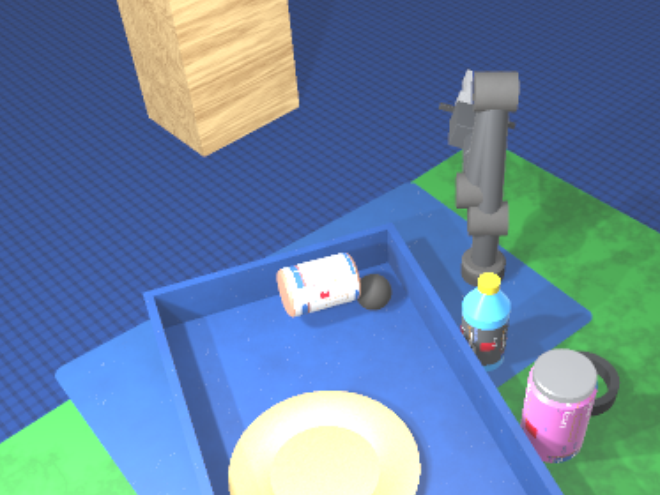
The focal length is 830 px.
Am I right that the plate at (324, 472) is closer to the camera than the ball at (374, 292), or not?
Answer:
yes
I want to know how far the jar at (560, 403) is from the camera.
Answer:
about 0.978 metres
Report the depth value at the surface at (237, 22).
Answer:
about 2.581 metres
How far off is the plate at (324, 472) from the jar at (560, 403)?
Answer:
about 0.321 metres
